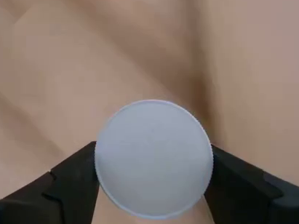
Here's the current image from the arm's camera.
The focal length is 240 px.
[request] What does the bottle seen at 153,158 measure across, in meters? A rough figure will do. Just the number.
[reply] 0.05
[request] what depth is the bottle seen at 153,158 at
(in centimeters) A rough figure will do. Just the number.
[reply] 9
